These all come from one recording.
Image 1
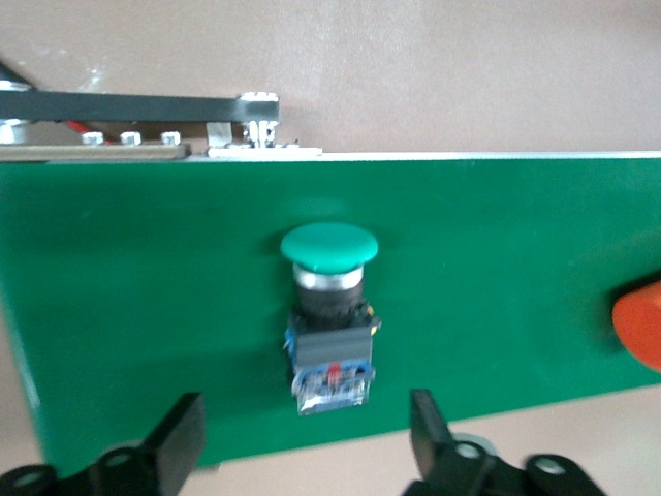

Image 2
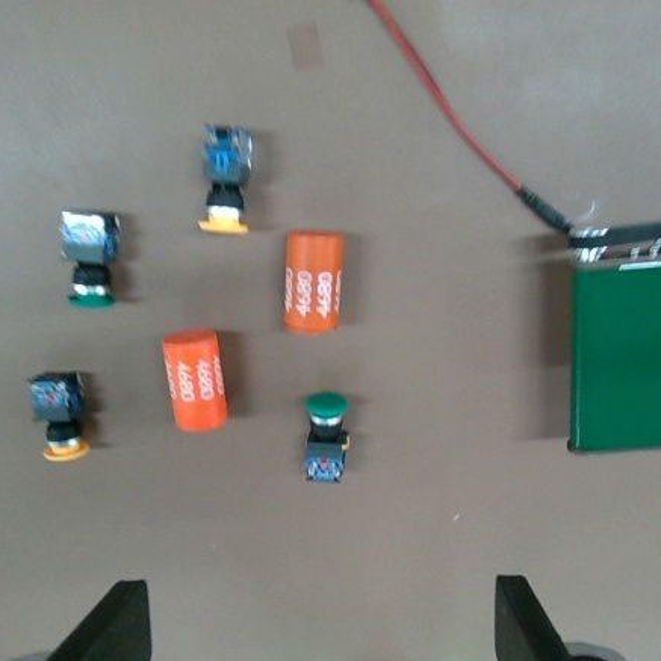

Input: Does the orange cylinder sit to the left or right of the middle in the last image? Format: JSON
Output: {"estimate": "left"}
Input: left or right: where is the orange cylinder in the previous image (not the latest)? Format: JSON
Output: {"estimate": "right"}
